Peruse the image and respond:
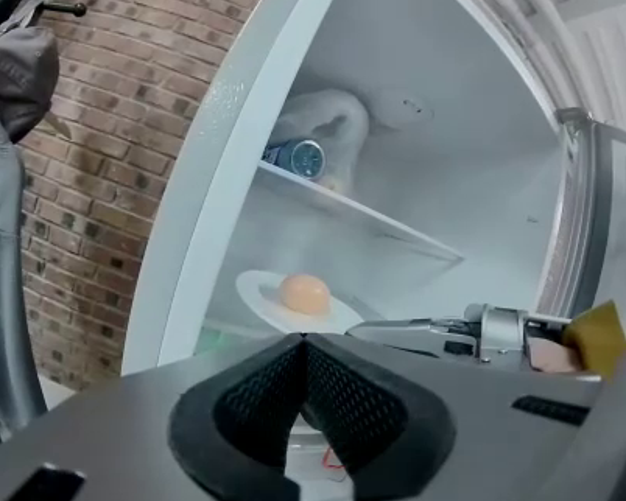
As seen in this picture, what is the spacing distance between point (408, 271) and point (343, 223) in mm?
205

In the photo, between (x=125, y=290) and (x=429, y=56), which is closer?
(x=429, y=56)

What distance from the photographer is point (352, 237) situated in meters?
0.629

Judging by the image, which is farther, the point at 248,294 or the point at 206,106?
the point at 248,294

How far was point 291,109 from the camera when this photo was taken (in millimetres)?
333

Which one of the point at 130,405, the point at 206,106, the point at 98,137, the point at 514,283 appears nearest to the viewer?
the point at 130,405

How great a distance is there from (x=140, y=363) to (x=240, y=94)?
0.517ft

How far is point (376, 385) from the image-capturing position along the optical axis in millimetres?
71

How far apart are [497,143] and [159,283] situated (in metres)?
0.517

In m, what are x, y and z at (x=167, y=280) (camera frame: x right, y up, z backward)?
(-0.074, -0.017, -0.109)

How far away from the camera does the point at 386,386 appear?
0.225 feet

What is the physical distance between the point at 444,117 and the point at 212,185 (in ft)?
1.330

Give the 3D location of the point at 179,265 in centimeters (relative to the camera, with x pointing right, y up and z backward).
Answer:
(-6.7, -0.9, -11.0)

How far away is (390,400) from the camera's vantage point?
0.065 metres

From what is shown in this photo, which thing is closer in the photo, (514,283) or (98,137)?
(514,283)

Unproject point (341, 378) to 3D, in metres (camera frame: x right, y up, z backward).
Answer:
(0.011, -0.049, -0.085)

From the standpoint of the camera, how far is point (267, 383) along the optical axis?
0.084m

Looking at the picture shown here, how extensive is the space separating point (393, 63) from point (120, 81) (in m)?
0.707

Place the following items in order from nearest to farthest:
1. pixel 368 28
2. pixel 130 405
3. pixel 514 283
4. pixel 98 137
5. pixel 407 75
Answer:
pixel 130 405 → pixel 368 28 → pixel 407 75 → pixel 514 283 → pixel 98 137

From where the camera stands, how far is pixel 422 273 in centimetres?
48.6

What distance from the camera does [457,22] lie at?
0.526 ft

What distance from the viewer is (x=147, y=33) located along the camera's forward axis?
41.8 centimetres

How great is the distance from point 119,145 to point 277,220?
1.612 feet
